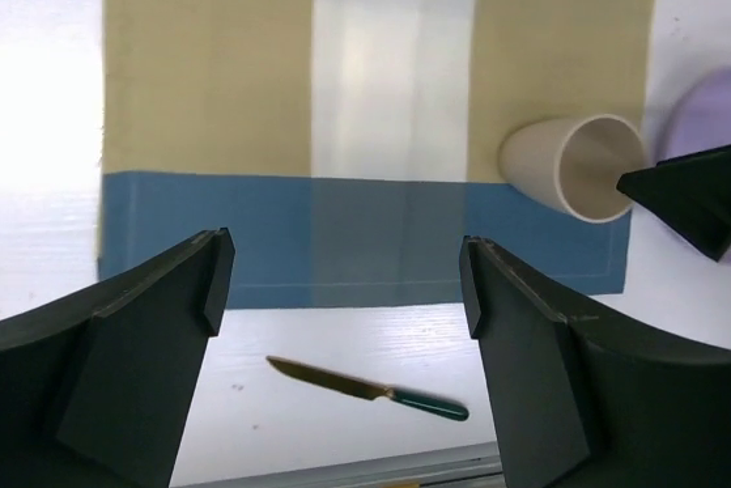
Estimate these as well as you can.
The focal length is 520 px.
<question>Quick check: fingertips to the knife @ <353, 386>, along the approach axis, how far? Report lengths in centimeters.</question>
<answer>7</answer>
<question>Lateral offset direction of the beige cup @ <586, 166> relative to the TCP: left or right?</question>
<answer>right</answer>
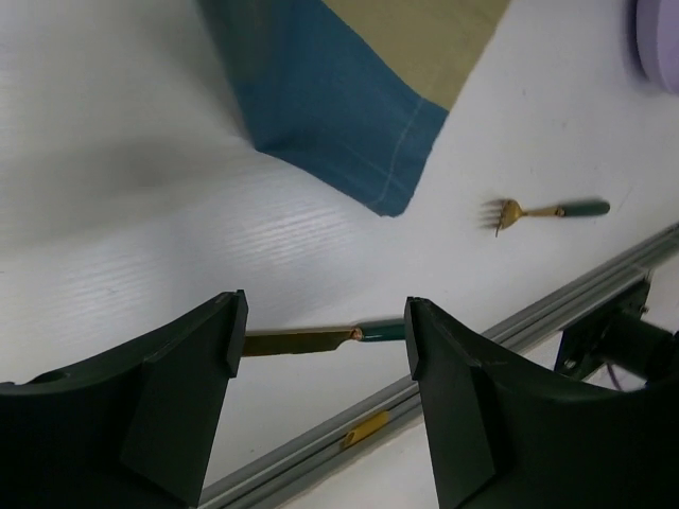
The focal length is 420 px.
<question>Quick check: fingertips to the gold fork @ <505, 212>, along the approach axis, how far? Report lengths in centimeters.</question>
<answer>15</answer>
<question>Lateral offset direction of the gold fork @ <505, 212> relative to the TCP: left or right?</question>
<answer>right</answer>
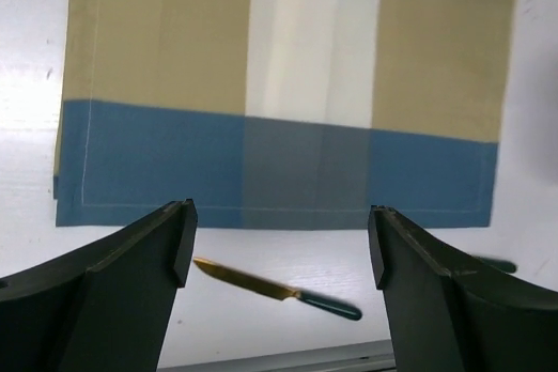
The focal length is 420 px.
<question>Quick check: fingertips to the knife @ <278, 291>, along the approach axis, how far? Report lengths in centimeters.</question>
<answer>9</answer>
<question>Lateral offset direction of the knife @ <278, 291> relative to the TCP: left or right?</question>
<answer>left</answer>
